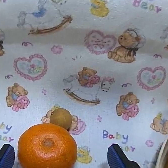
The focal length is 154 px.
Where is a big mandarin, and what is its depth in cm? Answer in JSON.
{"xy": [47, 151], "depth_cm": 11.2}
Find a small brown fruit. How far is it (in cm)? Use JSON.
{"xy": [60, 118], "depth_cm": 15.5}
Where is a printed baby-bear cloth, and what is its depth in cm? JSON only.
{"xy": [61, 67], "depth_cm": 15.3}
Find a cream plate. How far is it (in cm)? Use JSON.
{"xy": [161, 154], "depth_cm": 11.4}
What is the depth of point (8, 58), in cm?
15.0
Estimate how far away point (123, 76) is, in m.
0.151
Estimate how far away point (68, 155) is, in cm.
11.5
